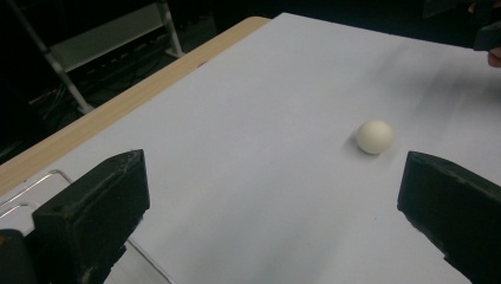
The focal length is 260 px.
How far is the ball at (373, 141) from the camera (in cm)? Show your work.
Real size ≈ 4.0 cm
Opposite edges: (373, 120), (373, 154)
Size in pixels = 154 − 120 = 34 px
Distance from the camera = focal length × real size / size in pixels = 260 × 4.0 / 34 = 30.6 cm
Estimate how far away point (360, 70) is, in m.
0.44
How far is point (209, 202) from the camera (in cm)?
29.1
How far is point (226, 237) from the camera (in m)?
0.26
